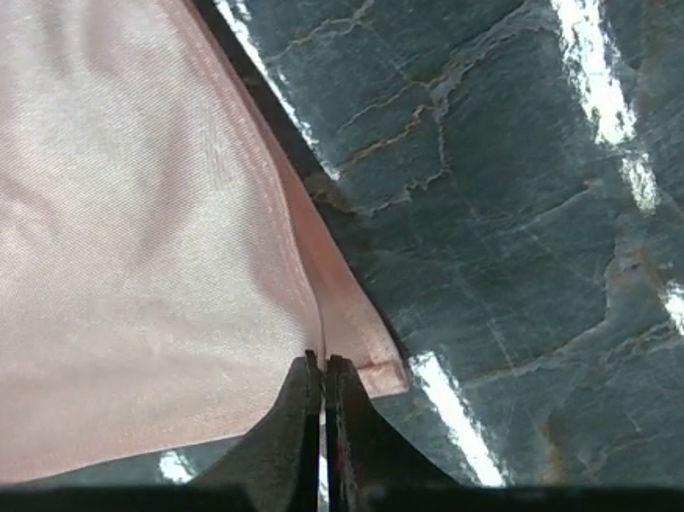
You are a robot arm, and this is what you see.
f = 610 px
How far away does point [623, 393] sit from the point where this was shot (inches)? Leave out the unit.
6.4
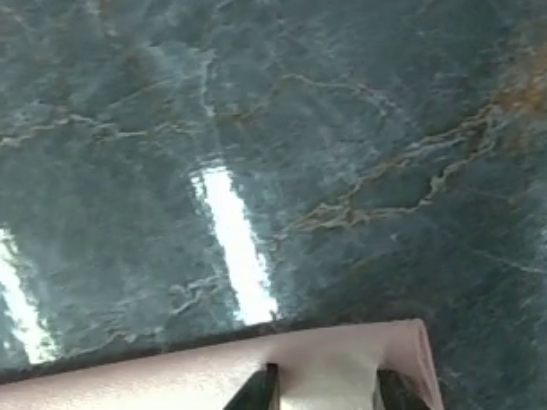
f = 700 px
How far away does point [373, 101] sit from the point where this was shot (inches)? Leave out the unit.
5.4
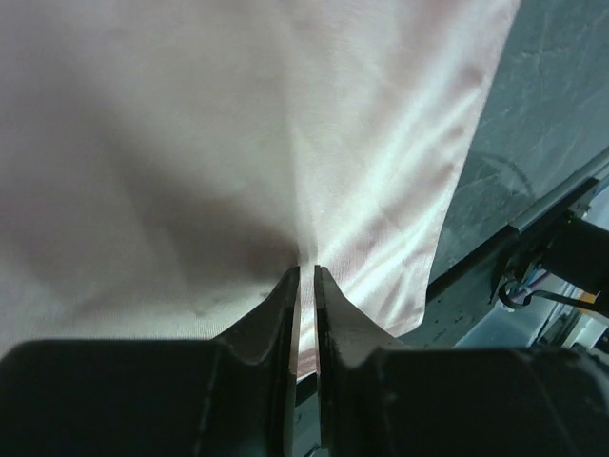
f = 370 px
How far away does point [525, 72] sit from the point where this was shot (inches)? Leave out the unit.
7.8
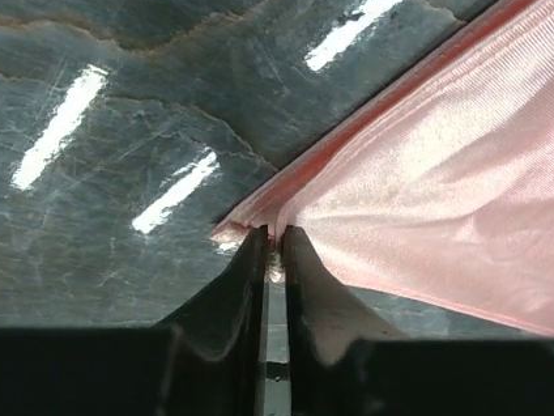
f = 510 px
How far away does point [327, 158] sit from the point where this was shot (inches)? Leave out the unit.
5.3
